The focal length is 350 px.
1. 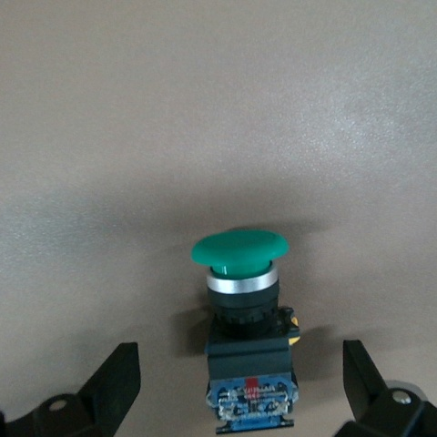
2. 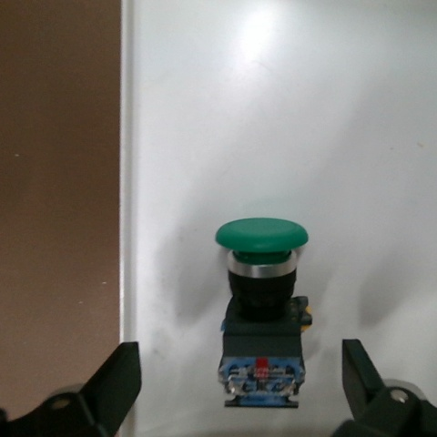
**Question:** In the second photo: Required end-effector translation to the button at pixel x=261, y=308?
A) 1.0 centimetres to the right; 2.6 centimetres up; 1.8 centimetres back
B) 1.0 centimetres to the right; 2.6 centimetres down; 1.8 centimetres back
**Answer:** A

